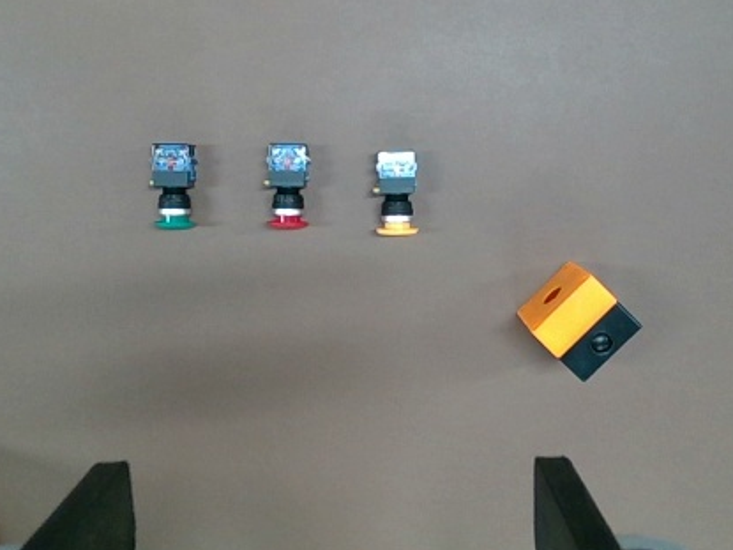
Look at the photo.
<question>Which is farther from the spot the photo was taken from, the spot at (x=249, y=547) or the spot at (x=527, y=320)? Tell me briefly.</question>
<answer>the spot at (x=249, y=547)</answer>
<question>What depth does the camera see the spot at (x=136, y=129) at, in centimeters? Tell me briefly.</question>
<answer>Looks like 64.1 cm.</answer>
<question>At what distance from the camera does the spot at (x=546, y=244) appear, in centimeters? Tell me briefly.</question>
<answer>65.0 cm or so.</answer>
